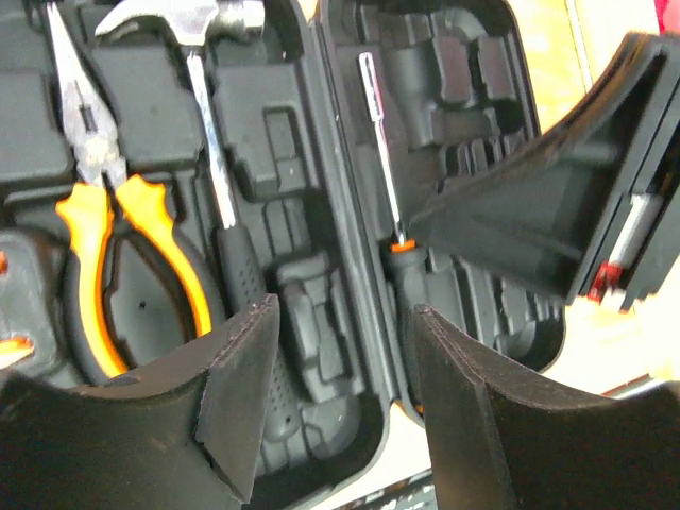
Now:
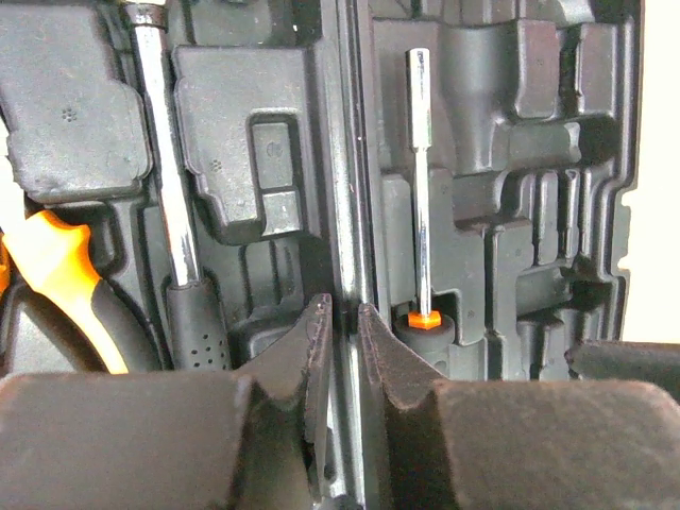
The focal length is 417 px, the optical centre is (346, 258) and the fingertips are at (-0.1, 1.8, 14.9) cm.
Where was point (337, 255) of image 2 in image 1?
[333, 199]
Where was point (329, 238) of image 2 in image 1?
[326, 187]
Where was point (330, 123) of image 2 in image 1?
[317, 109]
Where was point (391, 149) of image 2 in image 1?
[360, 130]
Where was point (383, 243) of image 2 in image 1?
[363, 192]
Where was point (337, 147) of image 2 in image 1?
[323, 124]
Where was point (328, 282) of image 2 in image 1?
[329, 220]
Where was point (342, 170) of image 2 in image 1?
[328, 138]
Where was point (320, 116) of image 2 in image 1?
[309, 105]
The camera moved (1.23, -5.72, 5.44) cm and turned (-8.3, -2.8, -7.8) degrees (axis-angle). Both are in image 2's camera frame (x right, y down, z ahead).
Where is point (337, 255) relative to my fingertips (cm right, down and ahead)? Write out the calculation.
In image 1: (333, 199)
Lens distortion: small
Corrected for the turn = (333, 199) rotated by (8.3, 2.8, 7.8) degrees = (366, 136)
Parallax in y = 136 - 255 = -119 px
Pixels from centre = 136 - 258 = -122 px
Depth = (focal length · move down - pixels from centre · move ahead) / parallax = (417 · (-5.72) - (-122) · 5.44) / (-119) = (-2385.24 - (-663.68)) / (-119) = -1721.56 / (-119) = 14.5 cm
Right of the camera = (x - centre x) · depth / focal length = (337 - 346) · 14.5 / 417 = -0.3 cm
Down from the camera = (y - centre y) · depth / focal length = (255 - 258) · 14.5 / 417 = -0.1 cm
Offset = (right, down, depth) - fingertips = (-0.3, -0.1, 14.5) - (-0.1, 1.8, 14.9) = (-0.2, -1.9, -0.4) cm
Between the fingers? maybe
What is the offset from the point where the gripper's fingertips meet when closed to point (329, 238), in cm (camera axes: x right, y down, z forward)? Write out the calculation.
In image 1: (326, 187)
Lens distortion: small
Corrected for the turn = (326, 187) rotated by (8.3, 2.8, 7.8) degrees = (360, 122)
Parallax in y = 122 - 238 = -116 px
Pixels from centre = 122 - 258 = -136 px
Depth = (focal length · move down - pixels from centre · move ahead) / parallax = (417 · (-5.72) - (-136) · 5.44) / (-116) = (-2385.24 - (-739.84)) / (-116) = -1645.4 / (-116) = 14.2 cm
Right of the camera = (x - centre x) · depth / focal length = (329 - 346) · 14.2 / 417 = -0.6 cm
Down from the camera = (y - centre y) · depth / focal length = (238 - 258) · 14.2 / 417 = -0.7 cm
Offset = (right, down, depth) - fingertips = (-0.6, -0.7, 14.2) - (-0.1, 1.8, 14.9) = (-0.5, -2.5, -0.7) cm
Between the fingers? no
